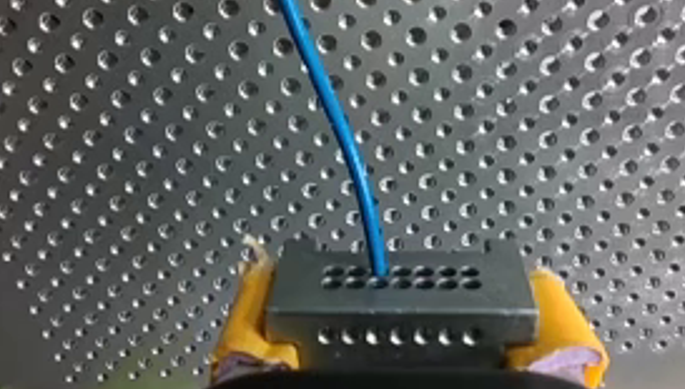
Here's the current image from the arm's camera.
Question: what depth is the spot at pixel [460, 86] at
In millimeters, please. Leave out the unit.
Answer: 347

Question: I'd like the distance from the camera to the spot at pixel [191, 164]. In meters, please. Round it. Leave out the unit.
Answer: 0.39

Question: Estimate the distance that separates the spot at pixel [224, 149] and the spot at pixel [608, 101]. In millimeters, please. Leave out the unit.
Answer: 186

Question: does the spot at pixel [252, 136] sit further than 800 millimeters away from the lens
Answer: Nope.

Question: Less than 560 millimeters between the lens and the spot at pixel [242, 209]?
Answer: Yep.

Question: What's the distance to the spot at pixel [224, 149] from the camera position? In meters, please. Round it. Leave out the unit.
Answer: 0.38

